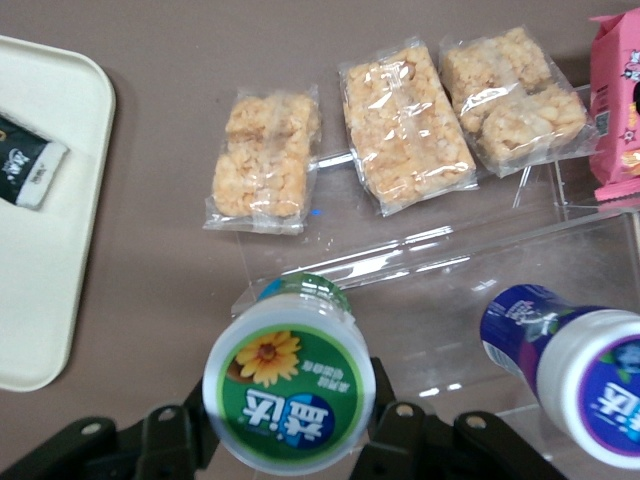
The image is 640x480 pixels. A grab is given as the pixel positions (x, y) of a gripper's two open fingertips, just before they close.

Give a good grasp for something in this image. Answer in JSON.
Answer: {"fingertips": [[211, 150], [334, 157]]}

